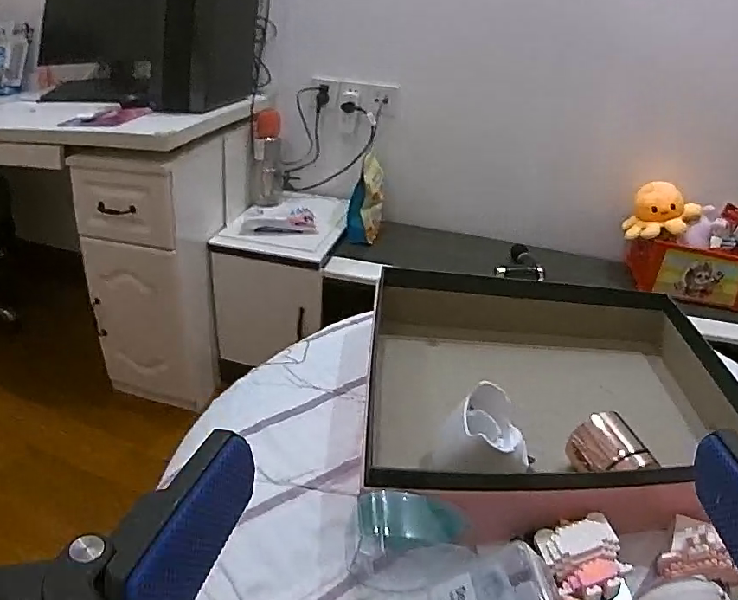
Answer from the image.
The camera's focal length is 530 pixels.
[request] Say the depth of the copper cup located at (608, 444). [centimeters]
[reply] approx. 30 centimeters
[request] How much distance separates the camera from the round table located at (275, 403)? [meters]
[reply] approx. 0.38 meters
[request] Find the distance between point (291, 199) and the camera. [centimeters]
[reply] approx. 150 centimeters
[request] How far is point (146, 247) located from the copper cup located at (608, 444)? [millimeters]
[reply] approx. 1079 millimeters
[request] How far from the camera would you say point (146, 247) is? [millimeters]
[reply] approx. 1132 millimeters
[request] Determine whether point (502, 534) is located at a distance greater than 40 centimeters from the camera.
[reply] nope
